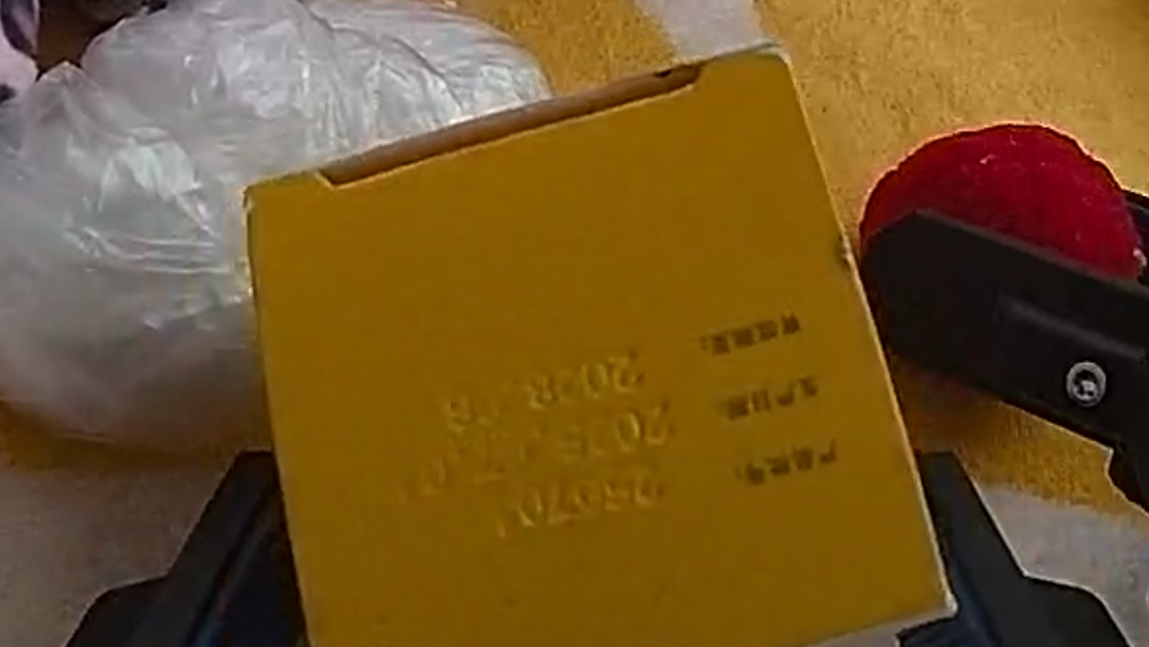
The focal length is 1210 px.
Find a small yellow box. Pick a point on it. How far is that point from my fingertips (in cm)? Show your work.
Where the fingertips would meet: pixel (594, 477), depth ≈ 13.1 cm
Small yellow box: pixel (579, 393), depth ≈ 8.8 cm
Ahead = object depth - fingertip depth = 8.8 - 13.1 = -4.3 cm
Right of the fingertips ≈ -0.1 cm
Down from the fingertips ≈ -1.8 cm
Straight-line distance = √(ahead² + right² + down²) = √((-4.3)² + (-0.1)² + (-1.8)²) = 4.7 cm
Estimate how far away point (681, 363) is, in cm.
8.8
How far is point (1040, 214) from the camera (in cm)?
15.1
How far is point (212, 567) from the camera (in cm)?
9.3
